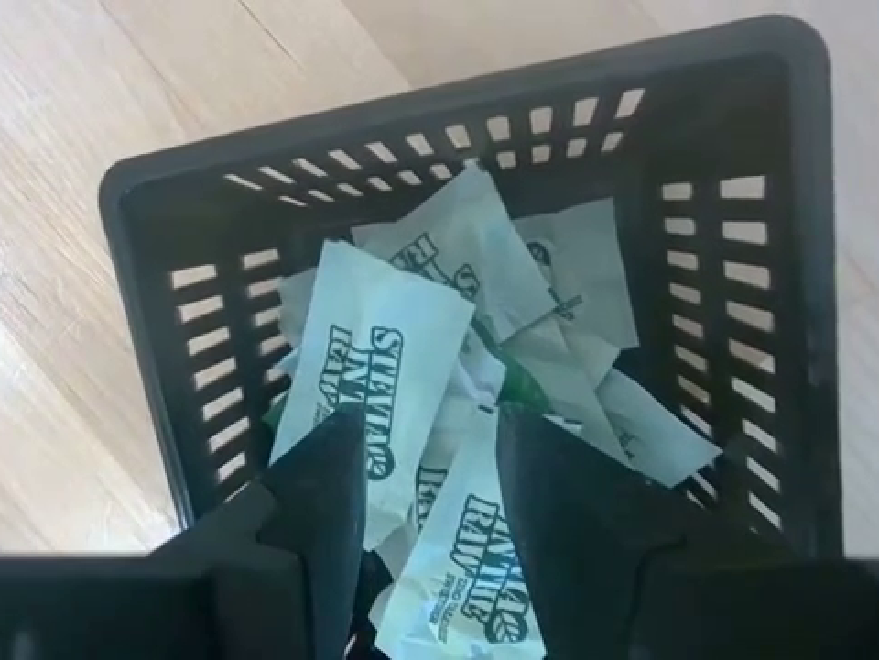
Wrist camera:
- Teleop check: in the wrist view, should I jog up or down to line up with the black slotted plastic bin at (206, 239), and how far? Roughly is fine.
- You need 30 millimetres up.
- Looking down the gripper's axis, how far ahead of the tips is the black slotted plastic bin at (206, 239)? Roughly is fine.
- 26 millimetres along the approach axis.
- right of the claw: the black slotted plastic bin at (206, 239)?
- No
